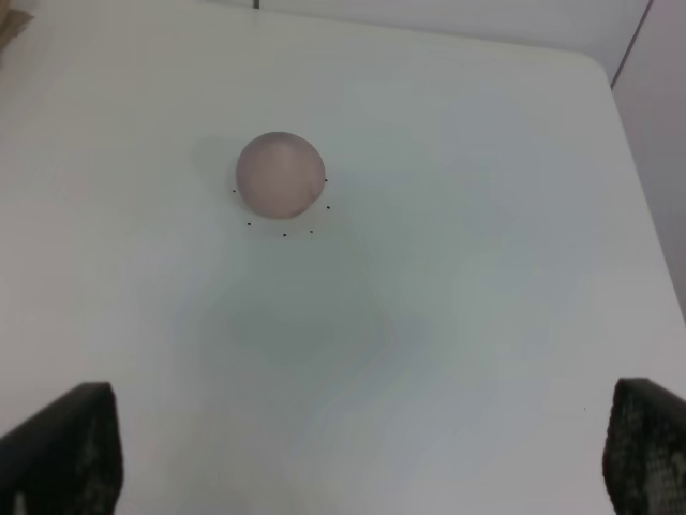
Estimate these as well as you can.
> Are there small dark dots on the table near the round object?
Yes, there are several small dark dots beside it.
> What's the depth to the spot at (x=281, y=175) in cm?
about 46.6 centimetres
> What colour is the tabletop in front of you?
The tabletop is white.
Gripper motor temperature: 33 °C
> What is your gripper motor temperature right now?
33 °C
> Range to the spot at pixel (x=551, y=307) in cm?
about 47.8 centimetres
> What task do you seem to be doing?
I seem to be moving in over the table to reach or pick up the round object on it.
